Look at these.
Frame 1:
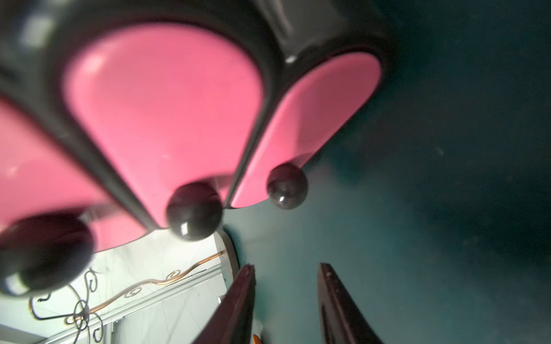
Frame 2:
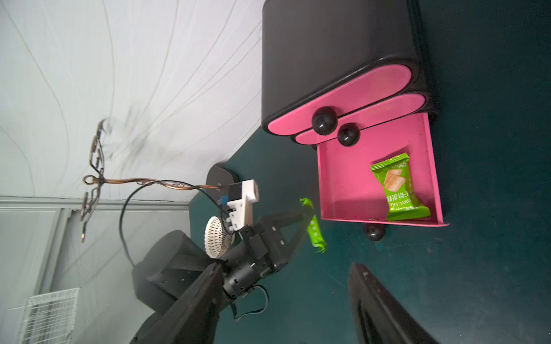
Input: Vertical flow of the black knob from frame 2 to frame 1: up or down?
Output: Down
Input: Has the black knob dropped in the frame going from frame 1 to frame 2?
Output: No
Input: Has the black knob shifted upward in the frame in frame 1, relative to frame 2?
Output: No
